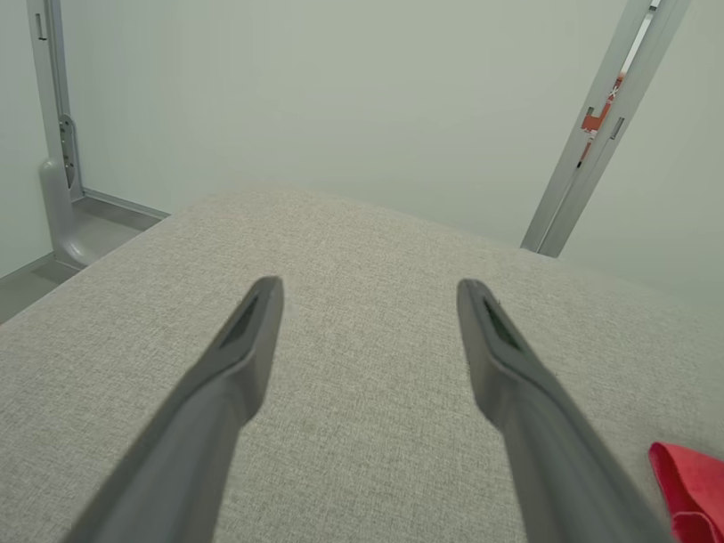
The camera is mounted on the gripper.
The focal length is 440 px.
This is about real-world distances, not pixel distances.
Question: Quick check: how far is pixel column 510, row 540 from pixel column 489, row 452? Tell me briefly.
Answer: About 4.8cm.

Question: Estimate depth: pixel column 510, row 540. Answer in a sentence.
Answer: I'd say 21.7cm.

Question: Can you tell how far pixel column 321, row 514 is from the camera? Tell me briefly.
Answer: 21.2cm, roughly.

